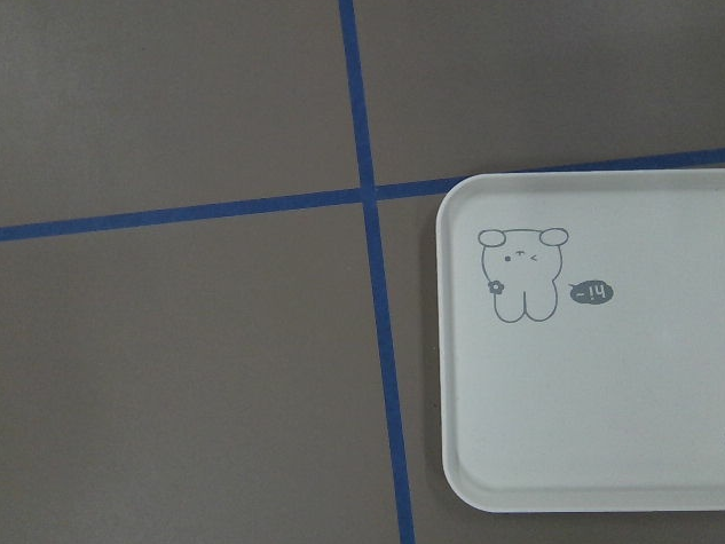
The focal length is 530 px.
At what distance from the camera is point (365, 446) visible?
1.141ft

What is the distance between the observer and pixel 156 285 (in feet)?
1.15

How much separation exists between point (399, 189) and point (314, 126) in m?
0.07

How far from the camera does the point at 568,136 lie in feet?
1.14

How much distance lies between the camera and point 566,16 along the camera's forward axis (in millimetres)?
348

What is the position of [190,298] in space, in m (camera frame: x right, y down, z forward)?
(-0.113, 0.017, 0.351)

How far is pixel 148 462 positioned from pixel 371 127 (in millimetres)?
265

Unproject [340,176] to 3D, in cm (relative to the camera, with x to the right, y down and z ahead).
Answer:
(-1.4, -6.2, 34.9)

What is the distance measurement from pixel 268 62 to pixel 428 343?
0.695 ft

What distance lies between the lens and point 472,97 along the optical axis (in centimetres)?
34.8

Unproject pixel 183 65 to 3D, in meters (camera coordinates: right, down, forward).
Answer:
(-0.118, -0.136, 0.351)

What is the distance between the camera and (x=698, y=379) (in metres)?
0.34

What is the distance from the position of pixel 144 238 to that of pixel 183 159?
0.06 m

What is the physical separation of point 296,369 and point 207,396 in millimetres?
61

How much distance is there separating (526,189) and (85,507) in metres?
0.36

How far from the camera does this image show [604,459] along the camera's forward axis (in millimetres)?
341

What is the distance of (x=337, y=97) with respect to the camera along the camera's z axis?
350mm

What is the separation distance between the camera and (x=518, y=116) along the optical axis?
0.35 meters
